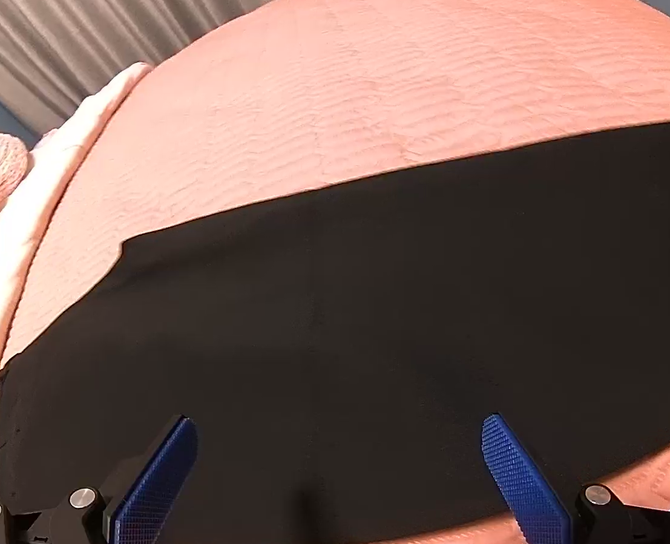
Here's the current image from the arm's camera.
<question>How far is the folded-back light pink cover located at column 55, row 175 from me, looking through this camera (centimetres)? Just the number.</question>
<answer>58.6</answer>
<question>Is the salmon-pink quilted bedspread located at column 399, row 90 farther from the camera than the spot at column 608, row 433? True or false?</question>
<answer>true</answer>
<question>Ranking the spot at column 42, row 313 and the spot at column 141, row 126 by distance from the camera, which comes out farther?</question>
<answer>spot at column 141, row 126</answer>
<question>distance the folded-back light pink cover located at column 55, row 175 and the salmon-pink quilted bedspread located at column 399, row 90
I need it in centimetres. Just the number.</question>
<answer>68.5</answer>
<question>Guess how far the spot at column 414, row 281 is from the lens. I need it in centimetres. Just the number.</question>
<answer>18.3</answer>
